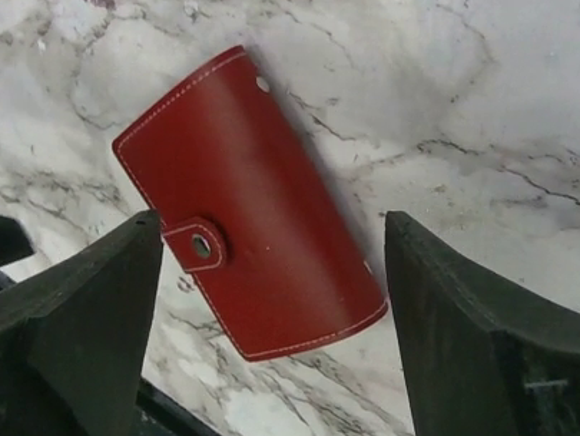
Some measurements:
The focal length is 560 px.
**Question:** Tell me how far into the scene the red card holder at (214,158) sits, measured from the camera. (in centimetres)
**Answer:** 19.2 cm

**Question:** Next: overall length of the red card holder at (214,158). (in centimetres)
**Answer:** 10.2 cm

